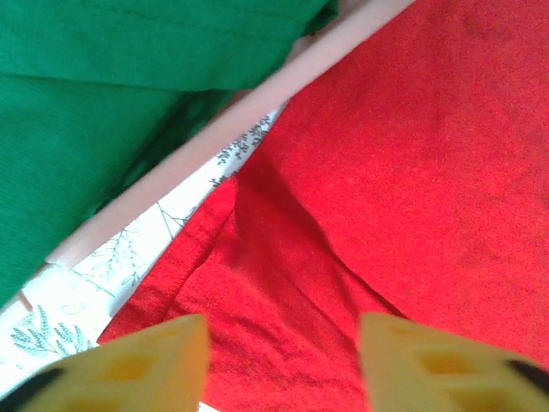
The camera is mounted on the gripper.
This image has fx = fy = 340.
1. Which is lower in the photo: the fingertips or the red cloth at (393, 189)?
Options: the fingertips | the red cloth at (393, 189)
the fingertips
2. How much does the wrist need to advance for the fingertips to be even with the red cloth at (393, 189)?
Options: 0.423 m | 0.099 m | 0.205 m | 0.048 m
0.099 m
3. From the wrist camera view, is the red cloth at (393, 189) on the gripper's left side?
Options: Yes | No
No
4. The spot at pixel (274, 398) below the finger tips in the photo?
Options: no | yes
yes
